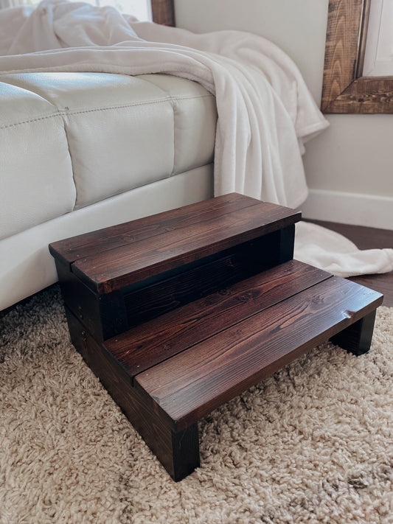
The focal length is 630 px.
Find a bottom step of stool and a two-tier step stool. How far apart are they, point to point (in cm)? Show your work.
Bottom step of stool: pixel (223, 349), depth ≈ 101.2 cm
Two-tier step stool: pixel (200, 312), depth ≈ 111.0 cm
Difference across the image ≈ 6.4 cm
Depth difference = 111.0 − 101.2 = 9.8 cm
Straight-line distance = √(difference across the image² + depth difference²) = √(6.4² + 9.8²) = 11.7 cm
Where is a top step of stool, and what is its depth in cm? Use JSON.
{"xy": [167, 239], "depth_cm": 114.8}
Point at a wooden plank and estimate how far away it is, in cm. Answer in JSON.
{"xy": [254, 350], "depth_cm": 100.9}
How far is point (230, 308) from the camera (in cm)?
111.8
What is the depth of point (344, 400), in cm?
109.4
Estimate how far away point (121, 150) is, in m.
1.26
